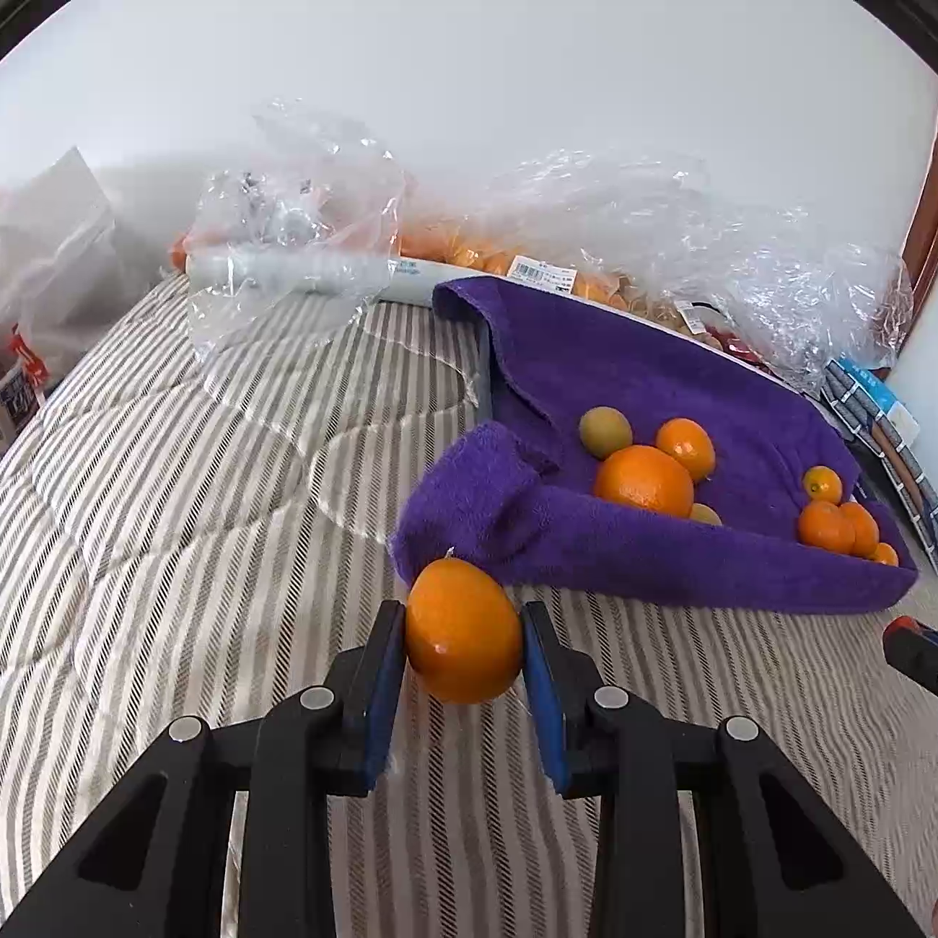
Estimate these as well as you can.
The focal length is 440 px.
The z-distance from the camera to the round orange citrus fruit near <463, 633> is 4.0 inches.
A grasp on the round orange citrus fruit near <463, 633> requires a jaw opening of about 1.1 inches.
